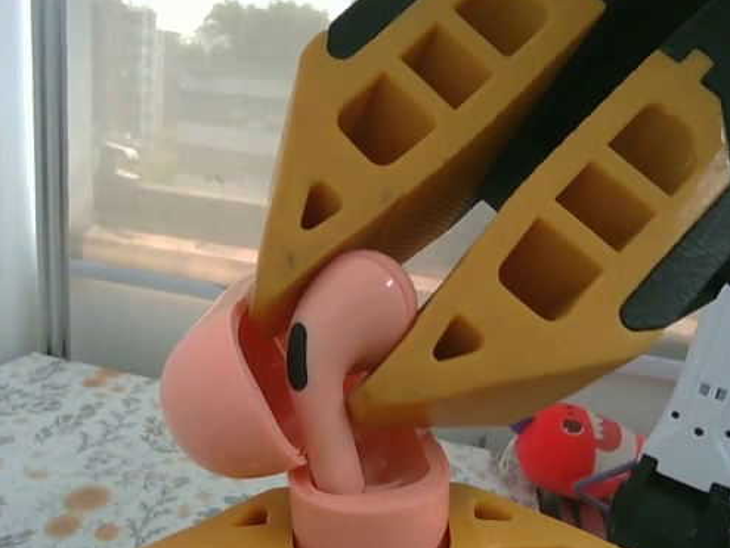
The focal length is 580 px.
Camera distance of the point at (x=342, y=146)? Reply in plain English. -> 7.6 cm or so.
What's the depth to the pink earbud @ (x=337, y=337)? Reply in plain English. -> It's 6.9 cm away.
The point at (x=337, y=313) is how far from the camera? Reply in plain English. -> About 6.9 cm from the camera.
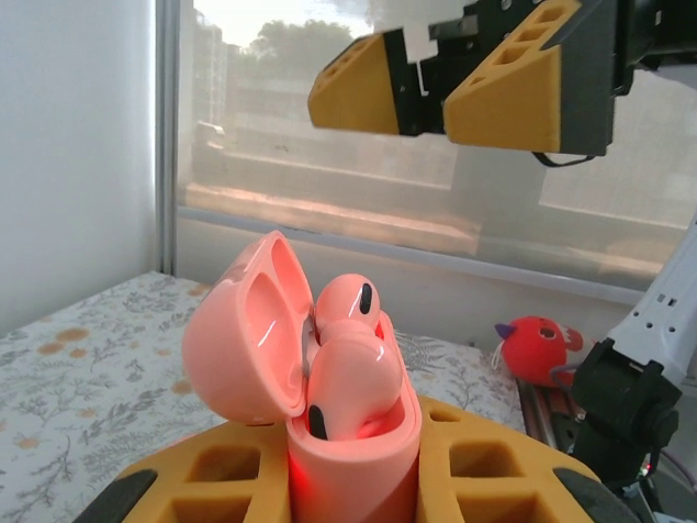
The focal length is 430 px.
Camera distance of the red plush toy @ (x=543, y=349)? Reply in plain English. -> 60.3 cm or so.
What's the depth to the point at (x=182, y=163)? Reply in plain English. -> It's 88.0 cm away.
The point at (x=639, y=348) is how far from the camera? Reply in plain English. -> About 41.3 cm from the camera.
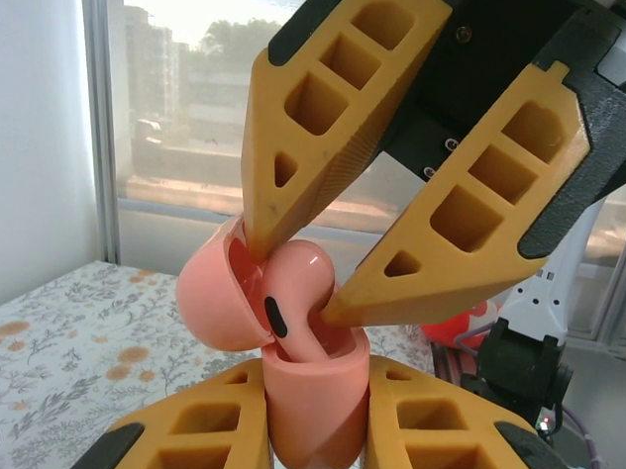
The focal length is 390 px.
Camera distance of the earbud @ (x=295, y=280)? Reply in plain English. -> 7.2 cm or so.
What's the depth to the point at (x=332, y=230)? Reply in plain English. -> It's 81.8 cm away.
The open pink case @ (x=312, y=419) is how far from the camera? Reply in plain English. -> About 6.8 cm from the camera.
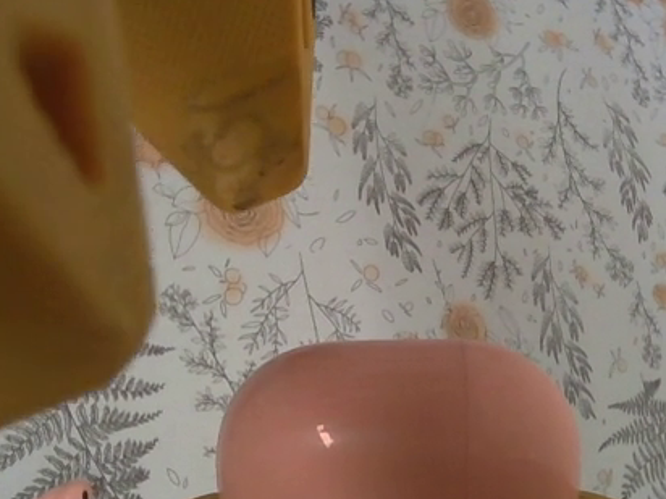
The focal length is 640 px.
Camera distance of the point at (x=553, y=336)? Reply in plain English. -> 38.2 cm or so.
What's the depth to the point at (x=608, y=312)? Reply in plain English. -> It's 40.0 cm away.
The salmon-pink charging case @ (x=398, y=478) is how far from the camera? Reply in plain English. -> About 6.9 cm from the camera.
